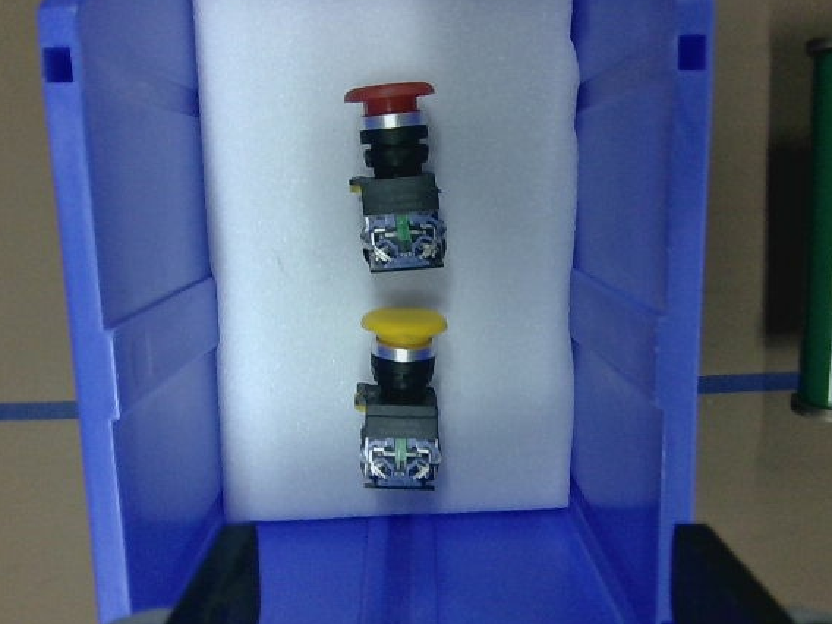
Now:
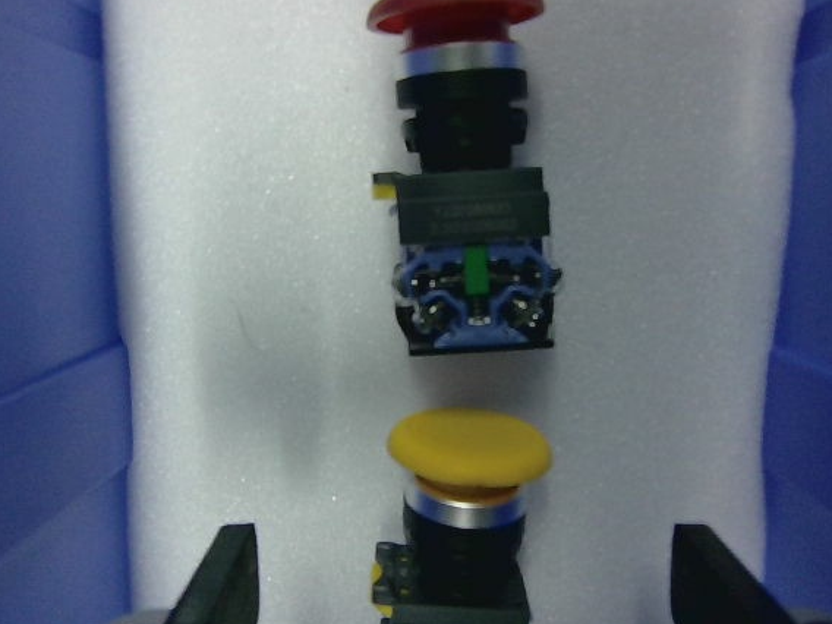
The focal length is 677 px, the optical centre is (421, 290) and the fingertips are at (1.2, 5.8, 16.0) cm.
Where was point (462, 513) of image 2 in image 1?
[399, 352]
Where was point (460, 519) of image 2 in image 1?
[398, 357]
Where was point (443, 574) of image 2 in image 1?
[391, 389]
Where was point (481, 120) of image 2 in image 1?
[403, 152]
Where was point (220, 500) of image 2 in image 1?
[269, 364]
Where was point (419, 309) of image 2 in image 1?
[375, 250]
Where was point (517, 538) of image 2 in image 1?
[430, 368]
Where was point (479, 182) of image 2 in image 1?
[402, 183]
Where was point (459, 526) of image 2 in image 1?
[398, 361]
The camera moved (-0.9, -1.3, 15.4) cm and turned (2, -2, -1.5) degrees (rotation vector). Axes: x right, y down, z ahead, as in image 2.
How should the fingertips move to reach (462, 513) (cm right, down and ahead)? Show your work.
Same point in image 1: (399, 352)
Lens distortion: small
Without the rotation = (399, 352) rotated by (-2, 2, 1.5) degrees = (421, 376)
Parallax in y = 376 − 513 = -137 px
Pixels from centre = 376 − 290 = 86 px
Depth = (focal length × move down − pixels from centre × move ahead) / parallax = (677 × (-1.3) − 86 × 15.4) / (-137) = (-880.1 − 1324.4) / (-137) = -2204.5 / (-137) = 16.1 cm
Right of the camera = (x − centre x) × depth / focal length = (462 − 421) × 16.1 / 677 = 1.0 cm
Down from the camera = (y − centre y) × depth / focal length = (513 − 290) × 16.1 / 677 = 5.3 cm
From the fingertips = (right, down, depth) − fingertips = (1.0, 5.3, 16.1) − (1.2, 5.8, 16.0) = (-0.2, -0.5, 0.1) cm
Between the fingers? yes
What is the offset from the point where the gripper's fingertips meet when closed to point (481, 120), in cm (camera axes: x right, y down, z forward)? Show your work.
Same point in image 1: (403, 152)
Lens distortion: small
Without the rotation = (403, 152) rotated by (-2, 2, 1.5) degrees = (430, 176)
Parallax in y = 176 − 120 = 56 px
Pixels from centre = 176 − 290 = -114 px
Depth = (focal length × move down − pixels from centre × move ahead) / parallax = (677 × (-1.3) − (-114) × 15.4) / 56 = (-880.1 − (-1755.6)) / 56 = 875.5 / 56 = 15.6 cm
Right of the camera = (x − centre x) × depth / focal length = (481 − 421) × 15.6 / 677 = 1.4 cm
Down from the camera = (y − centre y) × depth / focal length = (120 − 290) × 15.6 / 677 = -3.9 cm
From the fingertips = (right, down, depth) − fingertips = (1.4, -3.9, 15.6) − (1.2, 5.8, 16.0) = (0.2, -9.7, -0.4) cm
Between the fingers? no
